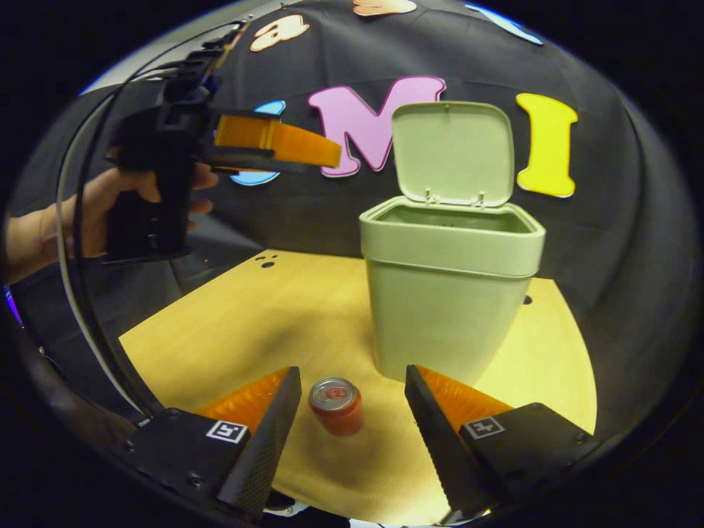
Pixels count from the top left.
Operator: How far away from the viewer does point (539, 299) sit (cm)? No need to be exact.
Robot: 47 cm
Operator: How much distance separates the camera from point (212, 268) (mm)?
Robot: 793 mm
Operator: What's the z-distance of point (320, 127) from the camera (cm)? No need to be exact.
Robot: 51 cm
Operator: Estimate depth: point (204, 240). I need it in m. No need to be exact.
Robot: 0.87 m
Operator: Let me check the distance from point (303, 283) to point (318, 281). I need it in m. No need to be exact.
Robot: 0.05 m
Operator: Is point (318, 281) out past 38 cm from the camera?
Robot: yes
